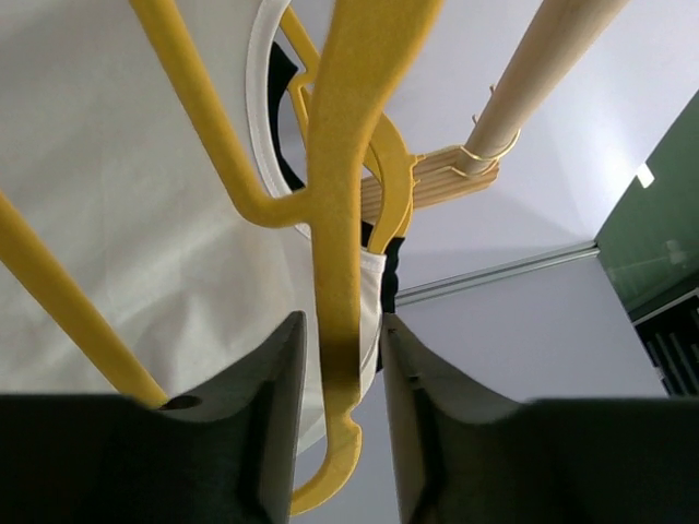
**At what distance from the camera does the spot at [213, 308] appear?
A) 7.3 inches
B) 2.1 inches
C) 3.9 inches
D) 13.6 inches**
D) 13.6 inches

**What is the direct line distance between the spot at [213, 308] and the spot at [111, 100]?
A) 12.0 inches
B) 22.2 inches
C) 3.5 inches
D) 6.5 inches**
D) 6.5 inches

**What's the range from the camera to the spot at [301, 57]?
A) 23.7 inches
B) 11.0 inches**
B) 11.0 inches

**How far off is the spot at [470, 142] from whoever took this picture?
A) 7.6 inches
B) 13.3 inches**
B) 13.3 inches

